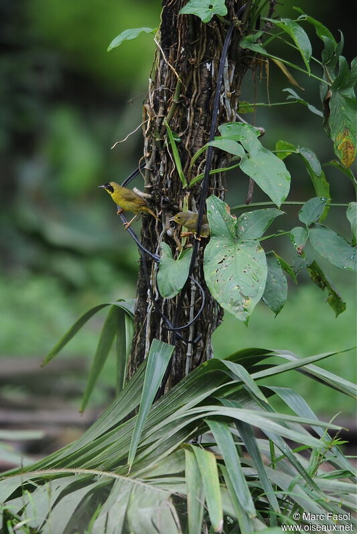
> How much distance separates the camera from the broad green leaf blade at 149,389? (in m)
1.66 metres
> How far does the camera sit from the bird perched on vine at 127,200? (in m)
1.87 metres
> From this vantage point, how far off is the leaf with holes at 233,263? (in m)
1.62 metres
> Give me the range from the camera to the spot at 193,192. (in m)
1.82 metres
> What's the distance from my viewpoint to the spot at 188,208? (in m)
1.81 metres
> How far does the camera sit from the spot at 228,259? (in m)
1.64 metres
> In this picture, how far from the camera is the spot at 170,148? (in m)
1.82 metres
